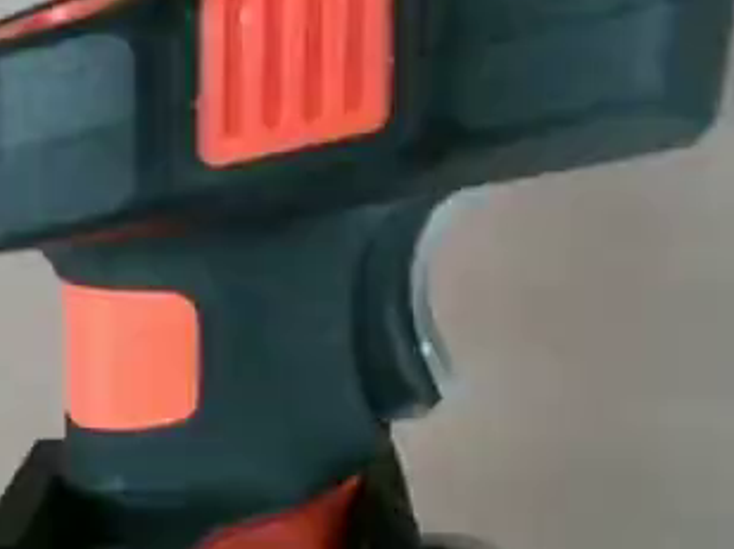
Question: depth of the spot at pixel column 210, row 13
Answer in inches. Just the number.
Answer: 3.7

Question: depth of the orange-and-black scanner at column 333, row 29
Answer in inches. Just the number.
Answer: 3.6

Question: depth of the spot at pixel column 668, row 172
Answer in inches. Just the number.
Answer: 10.9

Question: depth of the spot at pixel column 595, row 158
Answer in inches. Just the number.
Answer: 3.8

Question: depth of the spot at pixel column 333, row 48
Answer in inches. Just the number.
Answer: 3.6

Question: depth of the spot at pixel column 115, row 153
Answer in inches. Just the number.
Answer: 3.9

